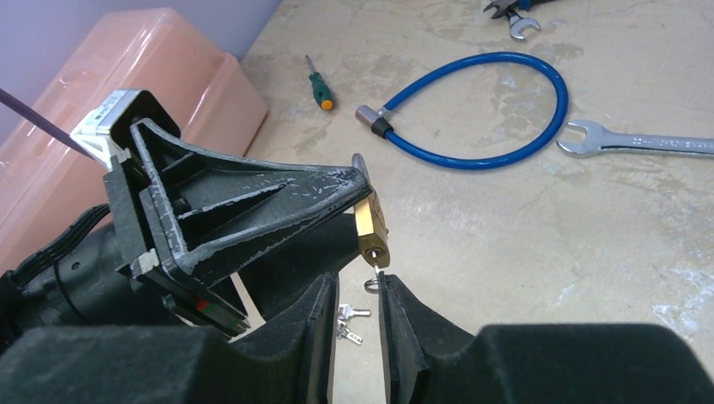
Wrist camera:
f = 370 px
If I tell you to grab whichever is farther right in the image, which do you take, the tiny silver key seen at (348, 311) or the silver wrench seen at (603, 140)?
The silver wrench
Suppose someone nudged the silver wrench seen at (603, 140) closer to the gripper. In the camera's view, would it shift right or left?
Left
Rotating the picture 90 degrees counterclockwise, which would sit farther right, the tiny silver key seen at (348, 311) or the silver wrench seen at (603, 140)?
The tiny silver key
